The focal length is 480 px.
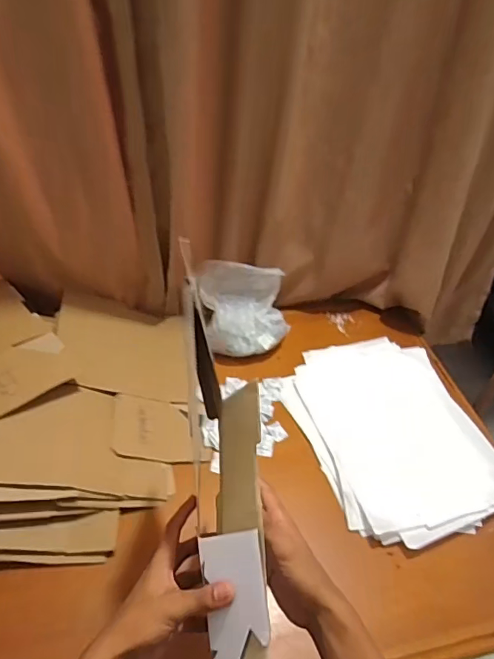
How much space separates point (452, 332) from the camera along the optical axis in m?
1.290

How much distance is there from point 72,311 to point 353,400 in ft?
2.057

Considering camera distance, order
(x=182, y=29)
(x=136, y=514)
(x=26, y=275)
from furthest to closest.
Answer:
(x=26, y=275)
(x=136, y=514)
(x=182, y=29)

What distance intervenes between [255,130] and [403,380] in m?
0.577

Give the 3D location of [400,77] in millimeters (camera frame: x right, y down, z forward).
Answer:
(255, -418, 835)

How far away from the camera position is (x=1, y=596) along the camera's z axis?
2.300 feet

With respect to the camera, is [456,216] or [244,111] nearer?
[244,111]

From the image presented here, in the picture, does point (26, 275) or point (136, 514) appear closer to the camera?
point (136, 514)

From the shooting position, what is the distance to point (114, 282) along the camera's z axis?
3.378 ft

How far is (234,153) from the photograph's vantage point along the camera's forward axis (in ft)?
2.900

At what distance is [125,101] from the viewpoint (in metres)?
0.771

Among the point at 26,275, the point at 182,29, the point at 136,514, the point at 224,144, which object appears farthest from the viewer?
the point at 26,275

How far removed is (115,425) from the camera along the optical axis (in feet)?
2.837

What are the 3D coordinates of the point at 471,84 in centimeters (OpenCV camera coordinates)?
(36.0, -39.3, 80.9)

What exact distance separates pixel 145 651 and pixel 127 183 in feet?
2.468

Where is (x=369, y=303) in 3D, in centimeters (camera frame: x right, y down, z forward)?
(30.7, -6.3, 121.6)

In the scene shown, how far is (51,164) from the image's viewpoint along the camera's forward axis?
0.818 meters

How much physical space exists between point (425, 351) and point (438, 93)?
527 millimetres

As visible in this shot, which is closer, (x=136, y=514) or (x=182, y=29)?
(x=182, y=29)

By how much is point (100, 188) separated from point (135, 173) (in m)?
0.069

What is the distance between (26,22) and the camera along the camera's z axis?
0.689 m

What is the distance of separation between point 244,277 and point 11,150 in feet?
1.620

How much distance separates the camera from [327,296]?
3.938ft
